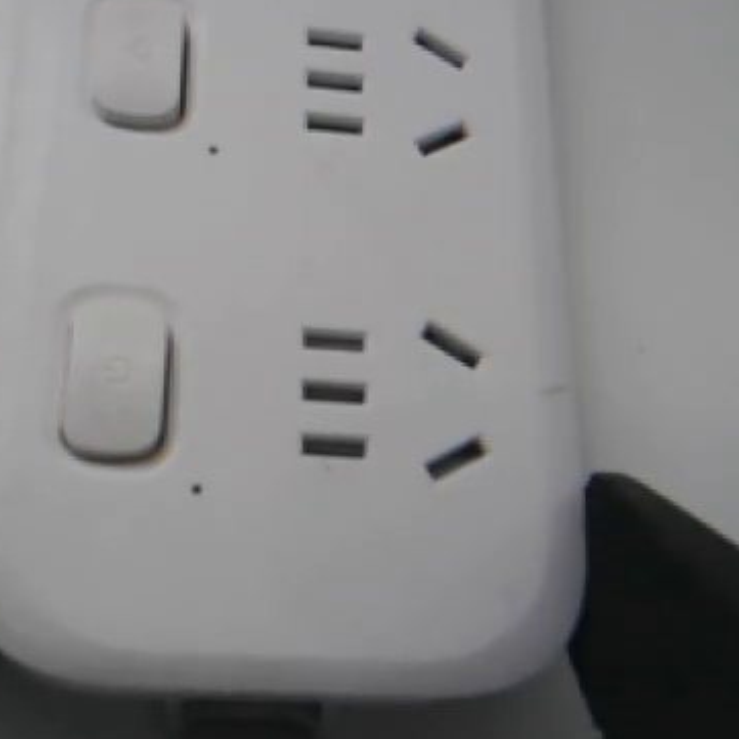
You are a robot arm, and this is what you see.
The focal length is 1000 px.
distance, fingertips to the power strip at <275, 457>: 0.7 inches
